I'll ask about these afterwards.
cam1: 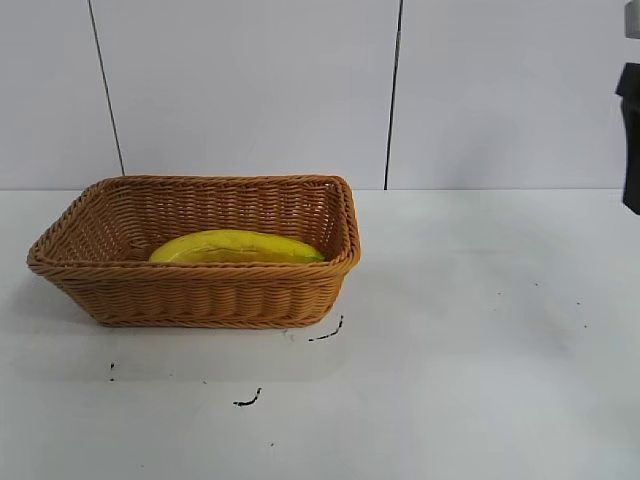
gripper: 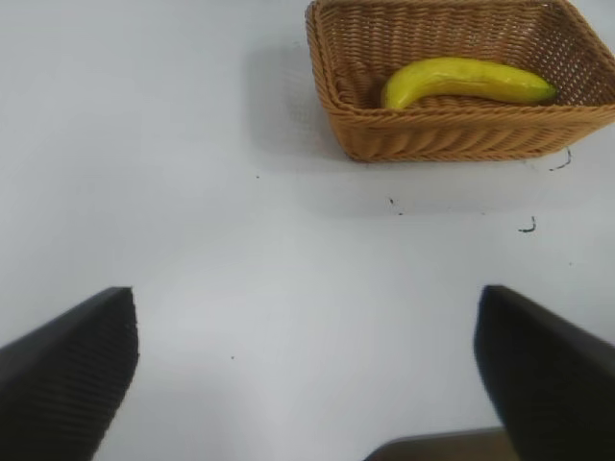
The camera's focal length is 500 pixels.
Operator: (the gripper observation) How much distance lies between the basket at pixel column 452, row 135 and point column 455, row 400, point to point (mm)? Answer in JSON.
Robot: {"answer_mm": 180}
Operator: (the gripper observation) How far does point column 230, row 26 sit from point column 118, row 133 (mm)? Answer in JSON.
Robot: {"answer_mm": 172}
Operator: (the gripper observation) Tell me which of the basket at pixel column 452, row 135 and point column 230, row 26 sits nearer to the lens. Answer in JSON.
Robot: {"answer": "basket at pixel column 452, row 135"}
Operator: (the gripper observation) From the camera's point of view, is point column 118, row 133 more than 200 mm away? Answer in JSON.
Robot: {"answer": true}
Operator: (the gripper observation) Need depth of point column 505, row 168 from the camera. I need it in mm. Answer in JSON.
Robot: {"answer_mm": 408}
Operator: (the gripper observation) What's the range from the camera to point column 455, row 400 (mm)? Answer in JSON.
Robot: {"answer_mm": 293}
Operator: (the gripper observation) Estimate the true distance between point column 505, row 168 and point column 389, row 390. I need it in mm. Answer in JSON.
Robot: {"answer_mm": 214}
